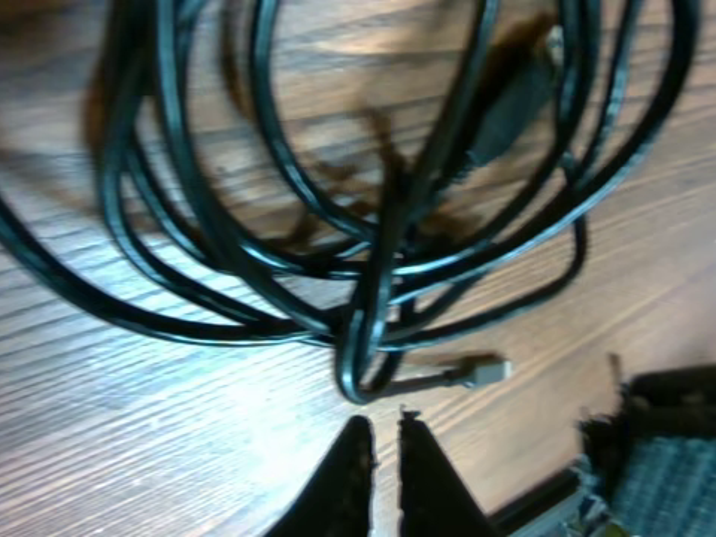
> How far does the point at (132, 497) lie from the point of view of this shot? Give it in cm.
Depth: 15.9 cm.
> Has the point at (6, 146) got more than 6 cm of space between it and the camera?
Yes.
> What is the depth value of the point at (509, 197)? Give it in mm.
153 mm or so.
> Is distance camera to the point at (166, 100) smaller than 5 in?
Yes.
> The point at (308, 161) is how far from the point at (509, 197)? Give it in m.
It comes to 0.072 m.
